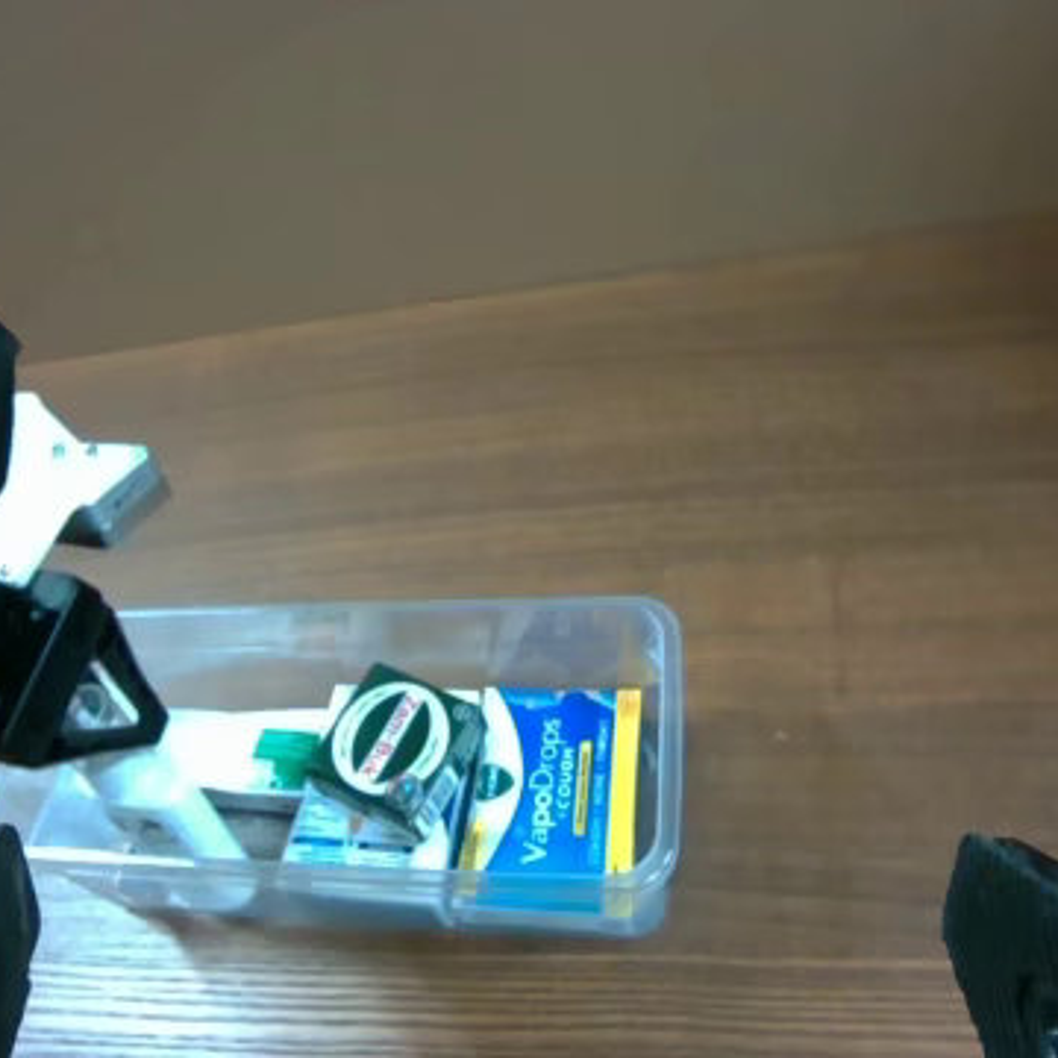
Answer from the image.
Quick check: width of the green Zam-Buk box, in centimeters? Roughly is fine.
Answer:
7 cm
What's the camera's distance to the green Zam-Buk box, in centimeters? Roughly is fine.
Answer:
43 cm
